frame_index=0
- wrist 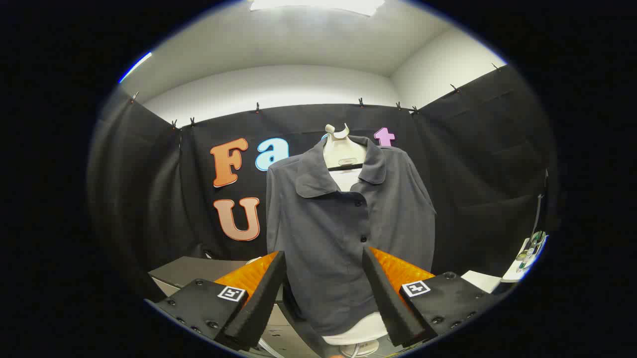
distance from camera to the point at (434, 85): 110 cm
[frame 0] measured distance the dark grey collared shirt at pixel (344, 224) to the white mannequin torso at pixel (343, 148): 24 cm
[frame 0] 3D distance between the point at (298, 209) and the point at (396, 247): 29 cm
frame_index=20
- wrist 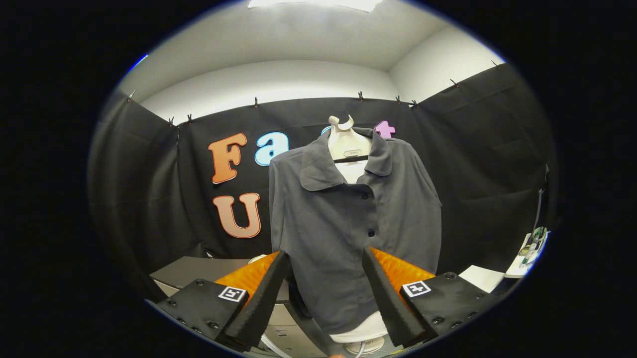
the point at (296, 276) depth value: 36 cm
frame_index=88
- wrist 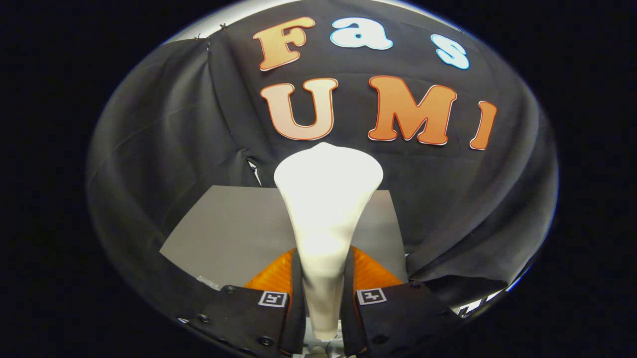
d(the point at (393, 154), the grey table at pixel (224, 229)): 69 cm
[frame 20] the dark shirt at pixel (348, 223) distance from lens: 36 cm
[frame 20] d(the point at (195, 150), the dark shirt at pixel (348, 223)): 125 cm
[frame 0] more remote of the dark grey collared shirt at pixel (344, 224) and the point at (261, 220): the point at (261, 220)
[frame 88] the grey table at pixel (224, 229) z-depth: 33 cm
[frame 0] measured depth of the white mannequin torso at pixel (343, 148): 45 cm
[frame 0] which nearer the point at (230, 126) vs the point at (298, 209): the point at (298, 209)
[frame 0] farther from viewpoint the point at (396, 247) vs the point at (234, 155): the point at (234, 155)
